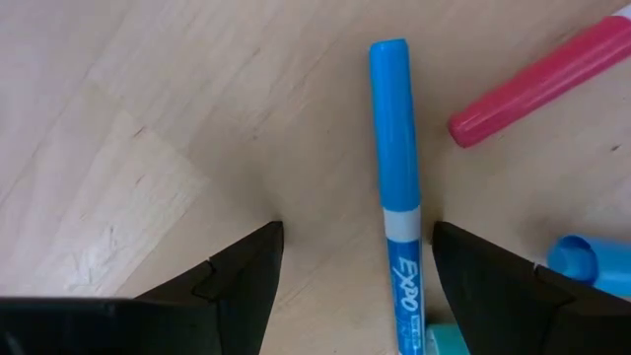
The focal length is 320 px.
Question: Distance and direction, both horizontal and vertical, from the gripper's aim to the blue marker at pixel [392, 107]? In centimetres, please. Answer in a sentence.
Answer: I'd say 0.9 cm to the right and 4.5 cm up.

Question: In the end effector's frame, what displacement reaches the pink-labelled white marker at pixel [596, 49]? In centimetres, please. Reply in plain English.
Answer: 5.9 cm to the right, 5.9 cm up and 1.2 cm back, relative to the hand.

